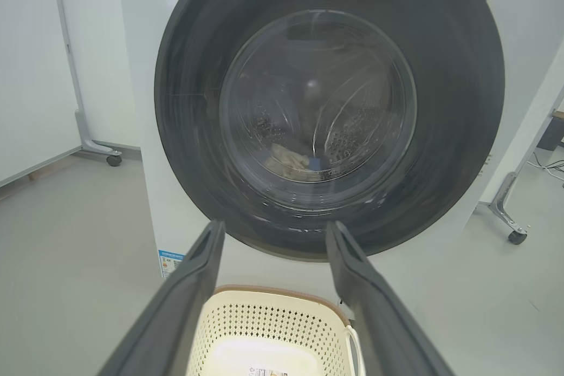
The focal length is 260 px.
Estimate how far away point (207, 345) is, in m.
0.526
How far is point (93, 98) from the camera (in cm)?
114.6
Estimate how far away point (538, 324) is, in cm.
68.2
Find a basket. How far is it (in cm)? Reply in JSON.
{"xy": [276, 336], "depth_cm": 56.6}
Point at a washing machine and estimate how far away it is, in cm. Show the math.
Pixel: (321, 104)
Opposite edges: (142, 154), (502, 154)
Size in the image = 502 - 142 = 360 px
Real size ≈ 57.9 cm
Depth = focal length × real size / size in the image = 260 × 57.9 / 360 = 41.8 cm
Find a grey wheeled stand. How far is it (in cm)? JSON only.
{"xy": [519, 234], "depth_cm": 98.5}
